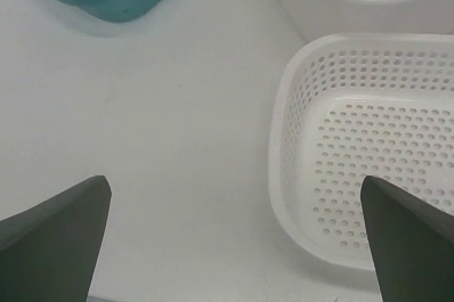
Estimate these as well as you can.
fingertip distance (the perforated white basket near (x=389, y=107)): 16in
